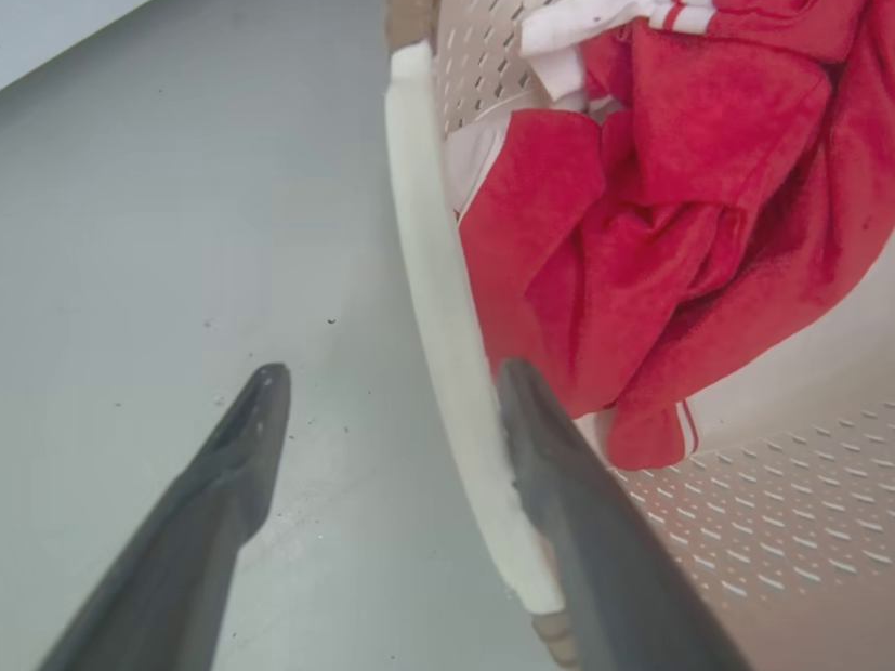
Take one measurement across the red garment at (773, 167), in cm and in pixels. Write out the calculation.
Actual size ~ 13.0 cm
Endpoints: (631, 25), (869, 263)
Size in pixels = sqrt((869 - 631)**2 + (263 - 25)**2) = 337 px
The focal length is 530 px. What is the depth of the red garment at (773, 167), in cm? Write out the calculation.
Depth = focal length * actual size / size in pixels = 530 * 13.0 / 337 = 20.4 cm
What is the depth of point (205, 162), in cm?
27.9
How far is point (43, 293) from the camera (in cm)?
28.8
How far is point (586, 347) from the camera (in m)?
0.225
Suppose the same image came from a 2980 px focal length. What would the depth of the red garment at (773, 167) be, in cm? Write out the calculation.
Depth = focal length * actual size / size in pixels = 2980 * 13.0 / 337 = 115.0 cm
